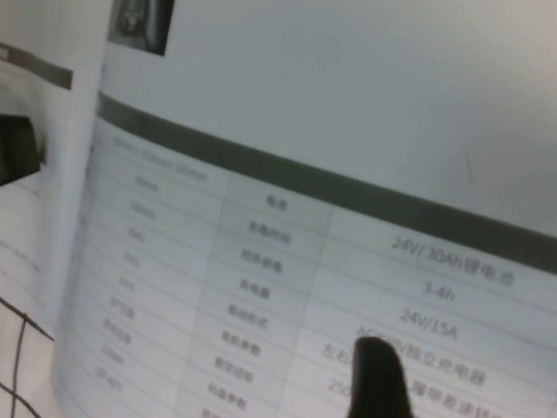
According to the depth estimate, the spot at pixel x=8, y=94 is 25 cm from the camera.
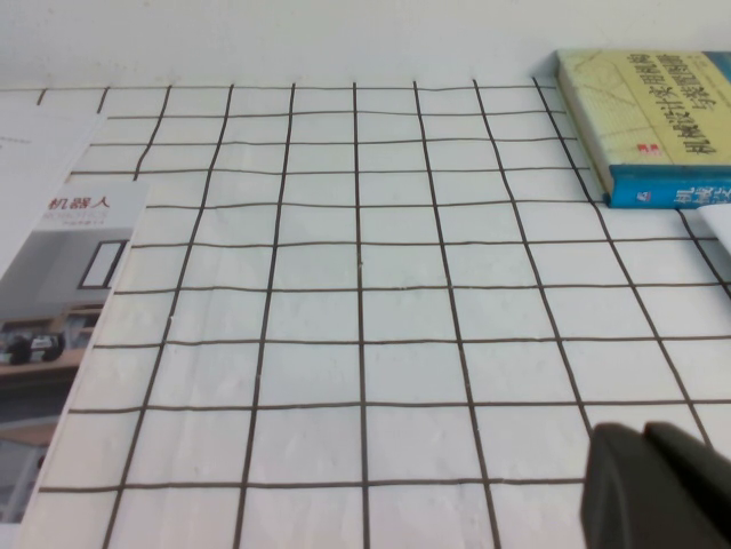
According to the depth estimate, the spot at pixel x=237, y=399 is 31 cm from the camera.
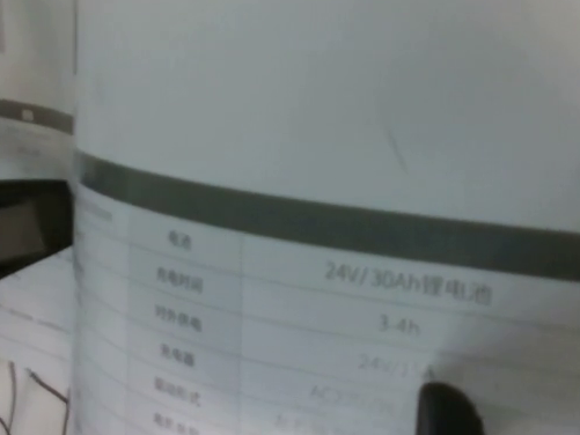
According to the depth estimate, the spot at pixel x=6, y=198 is 24 cm from the camera.
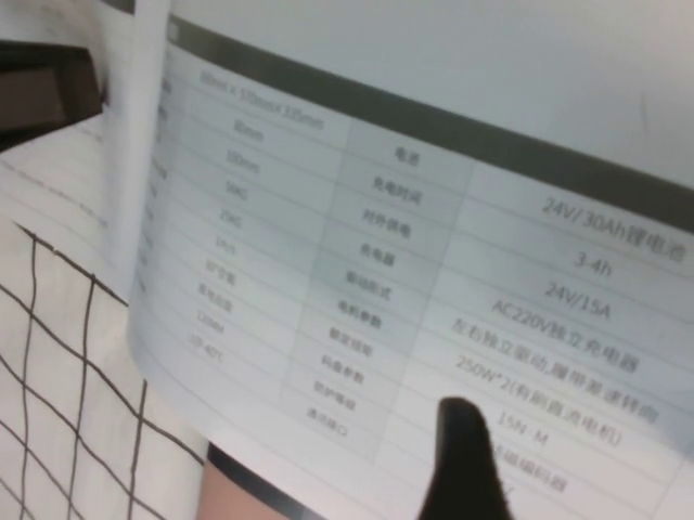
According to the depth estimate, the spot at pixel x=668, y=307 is 13 cm from the camera.
